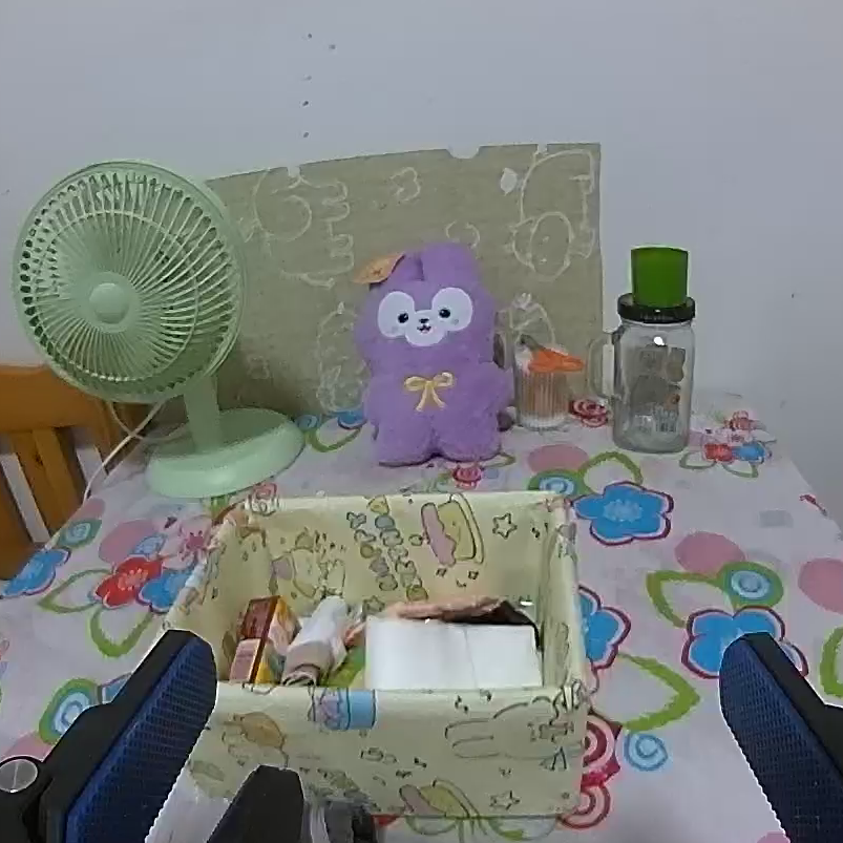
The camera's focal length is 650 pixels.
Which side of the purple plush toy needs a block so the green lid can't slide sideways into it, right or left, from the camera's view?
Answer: right
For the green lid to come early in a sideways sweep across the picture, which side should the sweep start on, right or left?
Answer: right
